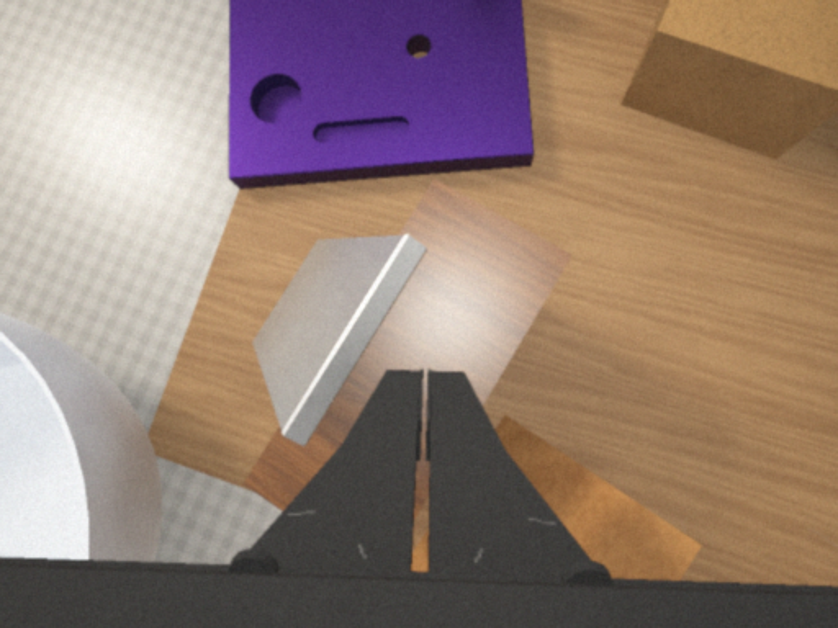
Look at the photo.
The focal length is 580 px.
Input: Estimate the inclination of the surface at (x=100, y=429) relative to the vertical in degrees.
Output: 4
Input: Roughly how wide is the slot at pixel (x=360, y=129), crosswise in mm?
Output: 9
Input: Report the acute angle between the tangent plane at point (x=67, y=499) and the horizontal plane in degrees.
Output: 0
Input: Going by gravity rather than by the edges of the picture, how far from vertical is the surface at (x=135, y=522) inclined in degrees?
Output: 8
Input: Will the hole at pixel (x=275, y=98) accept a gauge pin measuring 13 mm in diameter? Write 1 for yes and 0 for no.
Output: 1
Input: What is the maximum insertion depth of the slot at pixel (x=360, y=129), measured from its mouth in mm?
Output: 5
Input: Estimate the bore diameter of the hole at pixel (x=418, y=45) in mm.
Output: 10
